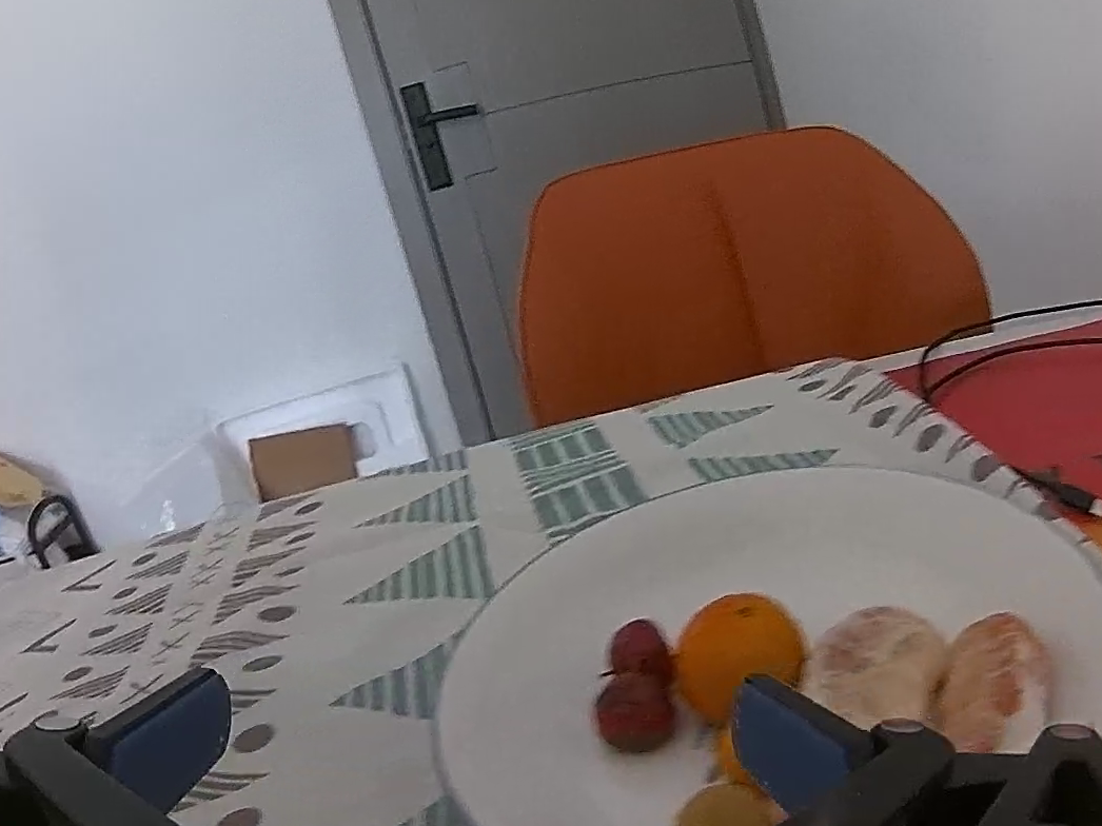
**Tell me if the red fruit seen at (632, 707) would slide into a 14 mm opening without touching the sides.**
No

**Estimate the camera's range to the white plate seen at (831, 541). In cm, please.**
That's 27.2 cm.

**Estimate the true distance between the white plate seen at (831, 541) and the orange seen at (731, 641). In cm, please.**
I'd say 8.1 cm.

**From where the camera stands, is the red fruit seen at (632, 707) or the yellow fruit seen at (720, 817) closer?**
That's the yellow fruit.

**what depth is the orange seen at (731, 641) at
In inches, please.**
8.7 in from the camera.

